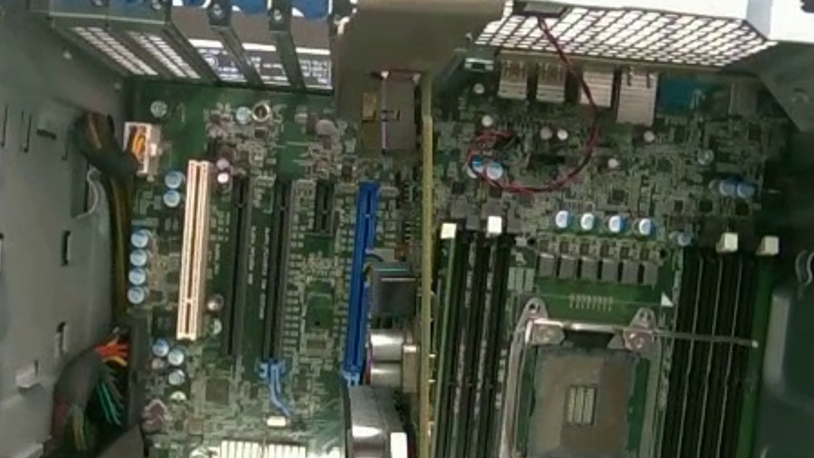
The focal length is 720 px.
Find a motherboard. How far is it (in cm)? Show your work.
Location: (600, 304)
Edges: (129, 296), (760, 337)
Size in the image = √((760 − 129)² + (337 − 296)²) = 632 px
Real size ≈ 31.5 cm
Distance = focal length × real size / size in the image = 720 × 31.5 / 632 = 35.9 cm
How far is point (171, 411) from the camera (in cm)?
35.9
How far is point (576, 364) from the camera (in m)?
0.36
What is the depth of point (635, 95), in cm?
32.2
